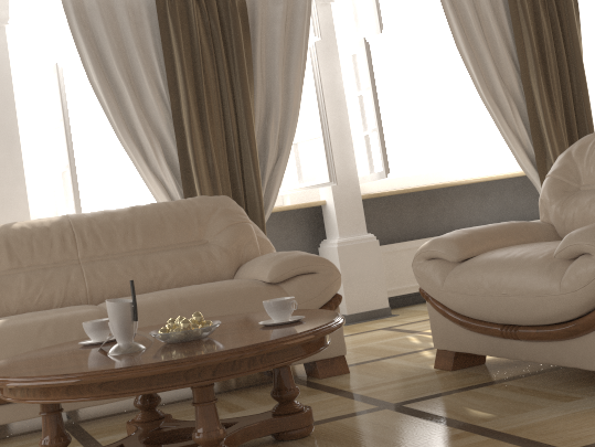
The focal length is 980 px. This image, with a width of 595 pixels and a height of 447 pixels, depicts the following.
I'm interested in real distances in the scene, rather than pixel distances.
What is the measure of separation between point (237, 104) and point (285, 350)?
3.05 metres

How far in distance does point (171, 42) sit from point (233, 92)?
0.47 meters

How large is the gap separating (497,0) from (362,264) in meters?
1.96

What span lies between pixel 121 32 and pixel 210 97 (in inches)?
24.9

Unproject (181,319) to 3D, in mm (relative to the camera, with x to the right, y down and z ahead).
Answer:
(-354, 291, 2996)

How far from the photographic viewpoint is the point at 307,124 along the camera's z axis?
21.9 ft

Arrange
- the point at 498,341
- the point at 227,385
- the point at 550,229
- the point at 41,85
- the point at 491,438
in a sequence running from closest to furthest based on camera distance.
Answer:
1. the point at 491,438
2. the point at 498,341
3. the point at 550,229
4. the point at 227,385
5. the point at 41,85

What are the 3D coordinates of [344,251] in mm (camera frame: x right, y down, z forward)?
(299, 172, 6292)

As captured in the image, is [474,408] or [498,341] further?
[498,341]

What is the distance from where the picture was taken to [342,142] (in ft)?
20.9

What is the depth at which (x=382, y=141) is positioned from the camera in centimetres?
626

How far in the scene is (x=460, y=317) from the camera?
3982 mm

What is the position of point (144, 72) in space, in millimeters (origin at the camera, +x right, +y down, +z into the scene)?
(-877, -863, 5512)

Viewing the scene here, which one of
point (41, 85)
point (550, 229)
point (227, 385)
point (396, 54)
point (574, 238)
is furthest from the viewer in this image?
point (396, 54)

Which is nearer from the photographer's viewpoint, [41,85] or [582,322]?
[582,322]

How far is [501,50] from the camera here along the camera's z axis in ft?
21.1

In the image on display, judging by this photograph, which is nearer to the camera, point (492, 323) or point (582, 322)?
point (582, 322)

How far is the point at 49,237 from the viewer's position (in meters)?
4.58

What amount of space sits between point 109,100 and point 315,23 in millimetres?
1496

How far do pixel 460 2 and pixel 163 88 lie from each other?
211cm

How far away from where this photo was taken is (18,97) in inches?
235

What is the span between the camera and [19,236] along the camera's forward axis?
4.55 meters

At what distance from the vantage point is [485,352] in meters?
3.89
